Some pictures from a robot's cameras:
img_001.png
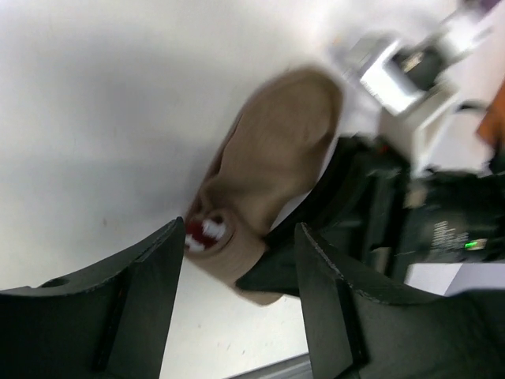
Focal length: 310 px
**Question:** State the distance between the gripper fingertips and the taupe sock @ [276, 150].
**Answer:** 7.1 centimetres

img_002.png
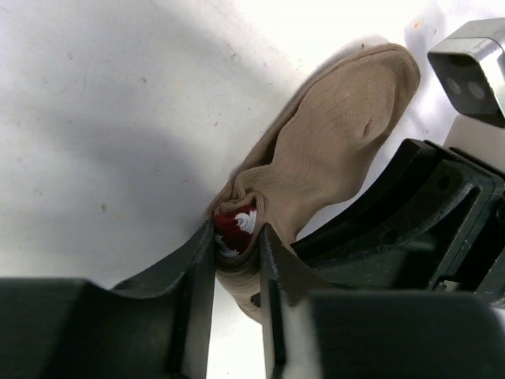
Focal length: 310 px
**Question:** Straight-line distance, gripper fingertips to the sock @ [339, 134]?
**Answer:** 7.3 centimetres

